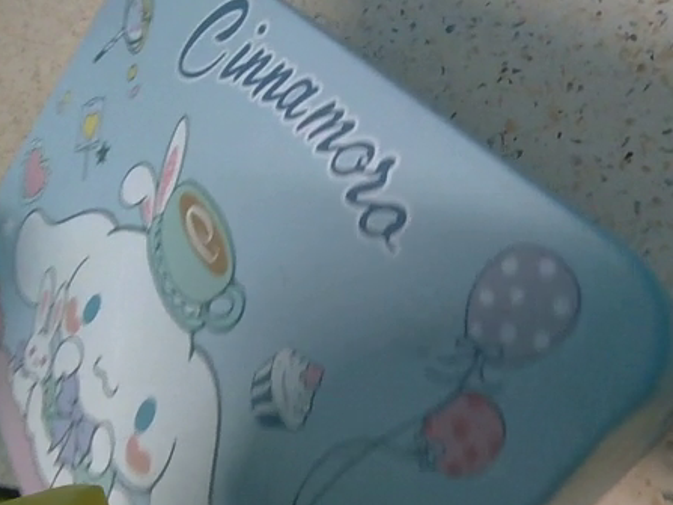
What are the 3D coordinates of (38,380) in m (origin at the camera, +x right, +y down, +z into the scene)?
(-0.074, 0.032, 0.152)

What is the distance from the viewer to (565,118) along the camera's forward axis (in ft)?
0.534

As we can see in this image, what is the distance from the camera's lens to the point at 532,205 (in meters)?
0.082

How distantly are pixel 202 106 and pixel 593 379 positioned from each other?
10.1 cm

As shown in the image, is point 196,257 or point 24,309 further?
point 24,309

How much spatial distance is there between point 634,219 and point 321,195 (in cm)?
8.7

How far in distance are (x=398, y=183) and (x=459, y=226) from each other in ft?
0.047

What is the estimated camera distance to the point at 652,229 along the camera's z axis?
141 millimetres

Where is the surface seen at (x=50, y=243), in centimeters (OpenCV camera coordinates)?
(-7.5, -0.2, 16.3)

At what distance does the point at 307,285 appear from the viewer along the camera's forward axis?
0.340ft

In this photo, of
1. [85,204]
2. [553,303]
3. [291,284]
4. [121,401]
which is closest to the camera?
[553,303]

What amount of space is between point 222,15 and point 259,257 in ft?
0.199

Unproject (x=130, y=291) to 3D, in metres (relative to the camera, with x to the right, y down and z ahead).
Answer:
(-0.046, 0.009, 0.136)

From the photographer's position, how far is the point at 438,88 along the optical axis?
192mm

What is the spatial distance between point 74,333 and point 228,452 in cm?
6.1

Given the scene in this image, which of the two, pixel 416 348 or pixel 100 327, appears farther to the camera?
pixel 100 327

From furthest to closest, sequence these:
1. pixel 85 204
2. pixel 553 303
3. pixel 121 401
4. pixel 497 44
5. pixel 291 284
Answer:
pixel 497 44
pixel 85 204
pixel 121 401
pixel 291 284
pixel 553 303

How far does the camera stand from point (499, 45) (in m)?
0.182

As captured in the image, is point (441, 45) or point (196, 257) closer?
point (196, 257)

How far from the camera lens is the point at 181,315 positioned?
123 mm

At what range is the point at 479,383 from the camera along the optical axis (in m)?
0.080

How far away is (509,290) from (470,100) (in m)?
0.117

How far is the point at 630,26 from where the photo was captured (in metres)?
0.158
